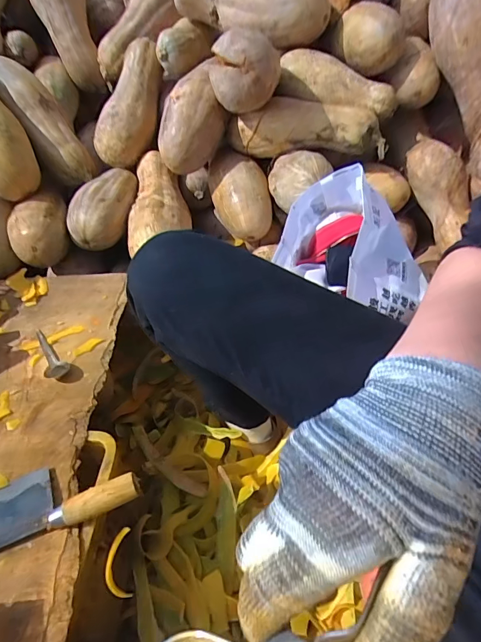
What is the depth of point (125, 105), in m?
0.926
